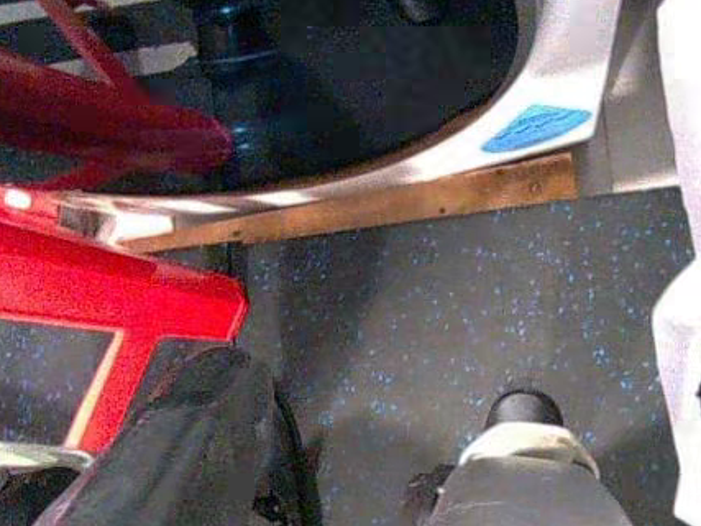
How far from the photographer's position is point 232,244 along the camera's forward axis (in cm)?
70.5

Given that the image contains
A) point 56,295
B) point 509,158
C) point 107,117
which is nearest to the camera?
point 56,295

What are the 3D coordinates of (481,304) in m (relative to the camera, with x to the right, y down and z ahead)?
(0.123, 0.040, 0.611)

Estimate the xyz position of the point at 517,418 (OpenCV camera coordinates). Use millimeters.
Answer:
(145, 135, 558)

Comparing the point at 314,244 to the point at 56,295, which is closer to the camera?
the point at 56,295

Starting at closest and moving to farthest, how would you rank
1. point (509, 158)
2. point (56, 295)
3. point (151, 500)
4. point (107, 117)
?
point (151, 500) → point (56, 295) → point (107, 117) → point (509, 158)

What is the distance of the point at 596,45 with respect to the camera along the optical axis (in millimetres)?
462

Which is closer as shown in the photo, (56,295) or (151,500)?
(151,500)

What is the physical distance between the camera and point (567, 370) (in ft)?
1.902

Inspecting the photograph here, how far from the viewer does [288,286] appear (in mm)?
676

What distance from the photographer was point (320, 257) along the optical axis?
669 millimetres

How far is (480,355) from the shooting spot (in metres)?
0.605

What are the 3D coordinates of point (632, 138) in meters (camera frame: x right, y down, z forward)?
(0.328, -0.143, 0.761)

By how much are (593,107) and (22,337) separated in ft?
2.173

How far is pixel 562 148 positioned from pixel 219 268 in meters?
0.382

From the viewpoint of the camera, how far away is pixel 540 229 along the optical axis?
60.4 cm

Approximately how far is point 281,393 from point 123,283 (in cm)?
19.9

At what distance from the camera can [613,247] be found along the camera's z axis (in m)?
0.582

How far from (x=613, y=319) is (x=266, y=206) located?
0.387m

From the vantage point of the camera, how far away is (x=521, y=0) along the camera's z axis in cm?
34.8

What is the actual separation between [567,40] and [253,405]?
0.422 m

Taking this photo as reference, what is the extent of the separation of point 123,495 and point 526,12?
1.170ft

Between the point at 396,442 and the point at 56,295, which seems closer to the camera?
the point at 56,295
